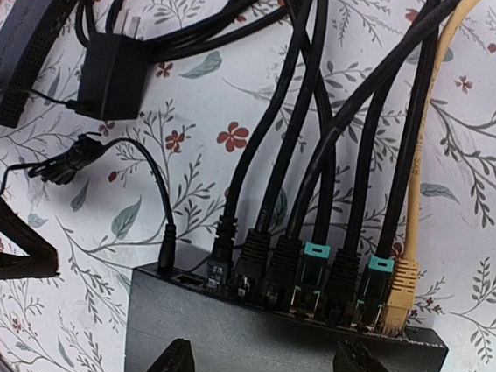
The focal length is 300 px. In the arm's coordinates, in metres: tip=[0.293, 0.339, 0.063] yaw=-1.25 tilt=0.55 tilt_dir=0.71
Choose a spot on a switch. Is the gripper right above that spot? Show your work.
Switch: at (276, 360)
Going straight down, the gripper lands at: (279, 323)
Offset right in the picture ≈ -0.002 m
Offset up in the picture ≈ -0.019 m
Picture right, in the arm's axes = (cos(yaw), sin(yaw)) = (cos(-1.25), sin(-1.25)) = (0.315, -0.949)
Picture up, in the arm's axes = (-sin(yaw), cos(yaw)) = (0.949, 0.315)
Move = offset right · picture right + offset up · picture up = -0.002 · (0.315, -0.949) + (-0.019) · (0.949, 0.315) = (-0.019, -0.004) m
New position = tip + move = (0.293, 0.339) + (-0.019, -0.004) = (0.274, 0.335) m
Distance to move = √((-0.019)² + (-0.004)²) = 0.019 m
Lined up (within 0.02 m)? 0.019 < 0.02, so yes
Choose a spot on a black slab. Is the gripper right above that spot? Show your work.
Black slab: at (23, 36)
Going straight down, the gripper lands at: (279, 323)
Offset right in the picture ≈ -0.225 m
Offset up in the picture ≈ 0.213 m
Picture right, in the arm's axes = (cos(yaw), sin(yaw)) = (cos(-1.25), sin(-1.25)) = (0.315, -0.949)
Picture up, in the arm's axes = (-sin(yaw), cos(yaw)) = (0.949, 0.315)
Move = offset right · picture right + offset up · picture up = -0.225 · (0.315, -0.949) + 0.213 · (0.949, 0.315) = (0.131, 0.281) m
New position = tip + move = (0.293, 0.339) + (0.131, 0.281) = (0.424, 0.620) m
Distance to move = √(0.131² + 0.281²) = 0.310 m
Lined up (within 0.02 m)? 0.310 ≥ 0.02, so no
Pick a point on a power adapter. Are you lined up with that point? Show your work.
Power adapter: at (111, 74)
Going straight down, the gripper lands at: (279, 323)
Offset right in the picture ≈ -0.085 m
Offset up in the picture ≈ 0.124 m
Picture right, in the arm's axes = (cos(yaw), sin(yaw)) = (cos(-1.25), sin(-1.25)) = (0.315, -0.949)
Picture up, in the arm's axes = (-sin(yaw), cos(yaw)) = (0.949, 0.315)
Move = offset right · picture right + offset up · picture up = -0.085 · (0.315, -0.949) + 0.124 · (0.949, 0.315) = (0.091, 0.120) m
New position = tip + move = (0.293, 0.339) + (0.091, 0.120) = (0.384, 0.459) m
Distance to move = √(0.091² + 0.120²) = 0.151 m
Lined up (within 0.02 m)? 0.151 ≥ 0.02, so no
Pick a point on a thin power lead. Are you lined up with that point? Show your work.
Thin power lead: at (164, 252)
Going straight down, the gripper lands at: (279, 323)
Offset right in the picture ≈ -0.059 m
Offset up in the picture ≈ 0.030 m
Picture right, in the arm's axes = (cos(yaw), sin(yaw)) = (cos(-1.25), sin(-1.25)) = (0.315, -0.949)
Picture up, in the arm's axes = (-sin(yaw), cos(yaw)) = (0.949, 0.315)
Move = offset right · picture right + offset up · picture up = -0.059 · (0.315, -0.949) + 0.030 · (0.949, 0.315) = (0.010, 0.065) m
New position = tip + move = (0.293, 0.339) + (0.010, 0.065) = (0.303, 0.404) m
Distance to move = √(0.010² + 0.065²) = 0.066 m
Lined up (within 0.02 m)? 0.066 ≥ 0.02, so no
